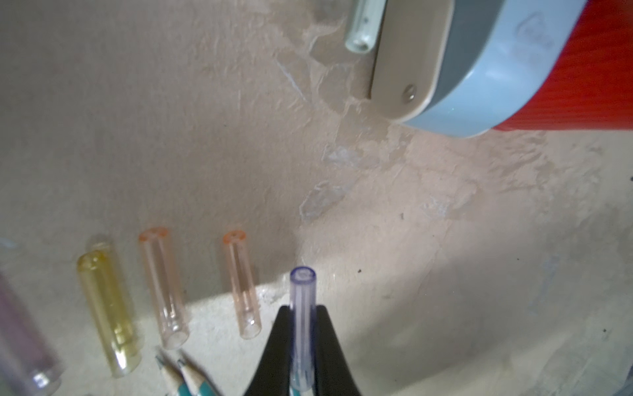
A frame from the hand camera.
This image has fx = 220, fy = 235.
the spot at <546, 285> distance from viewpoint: 19.8 centimeters.
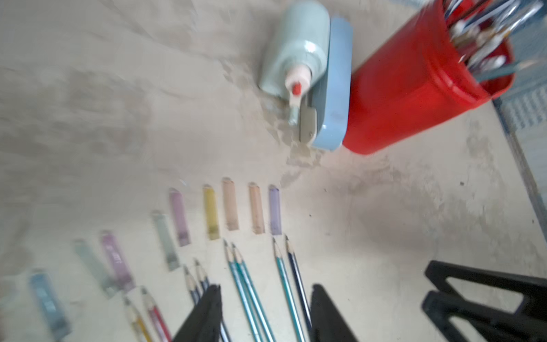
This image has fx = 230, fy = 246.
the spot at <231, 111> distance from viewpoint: 27.3 centimeters.
